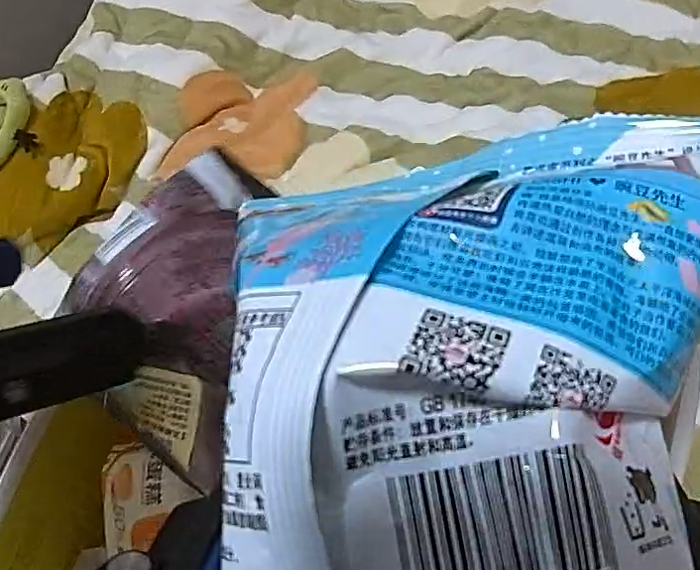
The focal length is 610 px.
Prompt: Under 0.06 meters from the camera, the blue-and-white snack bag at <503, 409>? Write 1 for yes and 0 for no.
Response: 0

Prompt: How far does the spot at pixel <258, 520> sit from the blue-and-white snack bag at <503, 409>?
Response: approximately 38 millimeters

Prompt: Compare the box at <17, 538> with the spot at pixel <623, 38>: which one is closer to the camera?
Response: the box at <17, 538>

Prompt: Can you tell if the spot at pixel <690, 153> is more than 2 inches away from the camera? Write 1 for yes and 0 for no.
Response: 1

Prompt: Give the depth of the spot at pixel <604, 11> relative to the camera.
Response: approximately 667 millimeters

